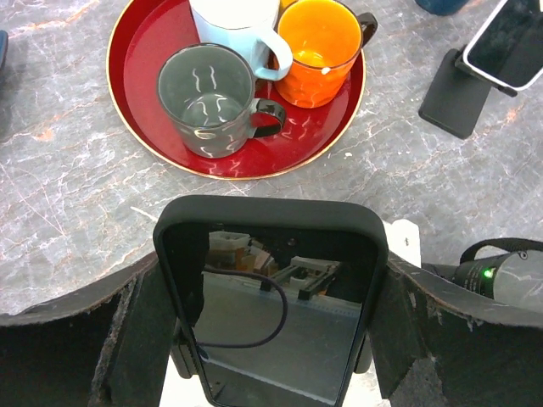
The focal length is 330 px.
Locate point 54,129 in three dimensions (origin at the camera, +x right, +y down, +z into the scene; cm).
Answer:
(-25.6, -8.7, 37.9)

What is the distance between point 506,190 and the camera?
1.323 ft

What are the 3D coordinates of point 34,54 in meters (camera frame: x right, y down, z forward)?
(-0.294, -0.183, 0.400)

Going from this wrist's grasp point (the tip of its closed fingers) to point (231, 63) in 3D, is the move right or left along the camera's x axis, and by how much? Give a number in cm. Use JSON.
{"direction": "left", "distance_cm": 4.2}

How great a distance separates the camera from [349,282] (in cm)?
11.9

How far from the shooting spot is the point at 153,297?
11.2 centimetres

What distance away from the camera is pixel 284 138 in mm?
393

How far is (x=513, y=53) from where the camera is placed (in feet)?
1.076

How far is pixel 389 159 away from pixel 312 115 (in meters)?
0.107

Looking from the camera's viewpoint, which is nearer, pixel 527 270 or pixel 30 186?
pixel 527 270

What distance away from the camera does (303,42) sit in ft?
1.256

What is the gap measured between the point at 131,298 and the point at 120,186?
1.008 ft

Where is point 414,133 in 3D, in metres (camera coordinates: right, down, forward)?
(0.172, -0.089, 0.412)

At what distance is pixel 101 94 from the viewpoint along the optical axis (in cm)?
39.4

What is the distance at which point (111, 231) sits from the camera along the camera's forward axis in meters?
0.357

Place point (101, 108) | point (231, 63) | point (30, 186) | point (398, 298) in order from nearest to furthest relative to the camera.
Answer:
point (398, 298)
point (231, 63)
point (30, 186)
point (101, 108)

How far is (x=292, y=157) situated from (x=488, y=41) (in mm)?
229

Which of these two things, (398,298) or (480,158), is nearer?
(398,298)

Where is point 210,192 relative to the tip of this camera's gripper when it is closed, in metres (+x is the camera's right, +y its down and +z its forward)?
(-0.072, -0.033, 0.227)

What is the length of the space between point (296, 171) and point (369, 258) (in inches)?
11.14

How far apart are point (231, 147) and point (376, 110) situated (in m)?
0.192

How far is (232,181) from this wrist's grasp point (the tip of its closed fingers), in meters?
0.240

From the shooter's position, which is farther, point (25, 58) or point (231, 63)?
point (25, 58)

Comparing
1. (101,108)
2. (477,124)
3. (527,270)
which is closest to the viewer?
(527,270)

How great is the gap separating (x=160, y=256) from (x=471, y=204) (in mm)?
389

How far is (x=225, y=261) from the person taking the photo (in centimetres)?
12.2

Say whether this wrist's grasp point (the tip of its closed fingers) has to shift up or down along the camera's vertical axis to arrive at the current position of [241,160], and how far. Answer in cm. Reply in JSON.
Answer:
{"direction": "up", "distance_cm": 6.9}
